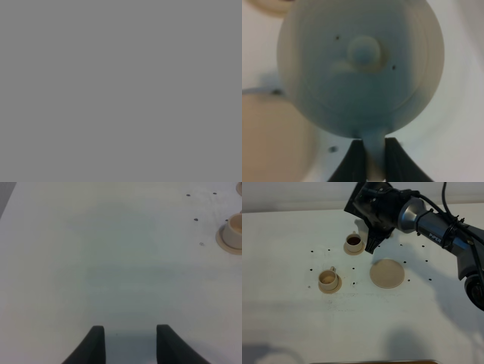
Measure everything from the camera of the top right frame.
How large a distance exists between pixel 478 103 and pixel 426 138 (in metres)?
0.12

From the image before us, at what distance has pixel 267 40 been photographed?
0.677 feet

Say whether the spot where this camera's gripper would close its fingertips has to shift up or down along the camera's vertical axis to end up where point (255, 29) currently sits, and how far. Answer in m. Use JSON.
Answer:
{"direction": "up", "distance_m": 0.085}

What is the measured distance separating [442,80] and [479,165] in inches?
7.75

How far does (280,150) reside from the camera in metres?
0.22

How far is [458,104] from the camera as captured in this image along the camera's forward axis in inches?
14.11

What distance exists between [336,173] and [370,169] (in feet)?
0.07

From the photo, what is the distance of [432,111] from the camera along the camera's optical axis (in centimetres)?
33.0

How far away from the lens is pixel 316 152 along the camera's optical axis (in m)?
0.25

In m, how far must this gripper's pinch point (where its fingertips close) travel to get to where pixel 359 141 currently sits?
0.01

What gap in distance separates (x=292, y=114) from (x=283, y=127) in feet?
0.05

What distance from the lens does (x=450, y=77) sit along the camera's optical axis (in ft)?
1.12

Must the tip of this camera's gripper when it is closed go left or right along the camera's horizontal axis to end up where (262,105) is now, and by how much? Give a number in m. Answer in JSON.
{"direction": "left", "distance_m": 0.093}

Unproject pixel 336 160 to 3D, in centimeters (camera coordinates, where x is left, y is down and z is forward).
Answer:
(3.0, 7.9, 26.5)

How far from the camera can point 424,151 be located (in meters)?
0.34

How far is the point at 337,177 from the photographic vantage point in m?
0.08

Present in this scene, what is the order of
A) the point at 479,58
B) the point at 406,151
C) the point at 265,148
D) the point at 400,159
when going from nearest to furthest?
the point at 400,159
the point at 265,148
the point at 406,151
the point at 479,58

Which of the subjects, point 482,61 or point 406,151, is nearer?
point 406,151

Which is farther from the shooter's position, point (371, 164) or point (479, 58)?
point (479, 58)

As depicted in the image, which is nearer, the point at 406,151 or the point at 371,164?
the point at 371,164

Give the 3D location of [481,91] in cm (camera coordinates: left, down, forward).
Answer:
(-19.8, -0.3, 38.3)

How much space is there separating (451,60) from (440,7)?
75mm

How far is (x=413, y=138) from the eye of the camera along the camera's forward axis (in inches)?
12.59

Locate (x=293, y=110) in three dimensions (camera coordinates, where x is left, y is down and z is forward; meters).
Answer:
(0.065, 0.017, 0.218)

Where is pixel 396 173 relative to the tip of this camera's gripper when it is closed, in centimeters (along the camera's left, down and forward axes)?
(-0.8, -0.1, -3.5)

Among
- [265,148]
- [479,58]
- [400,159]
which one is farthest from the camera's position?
[479,58]

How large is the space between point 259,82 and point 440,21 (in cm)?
24.3
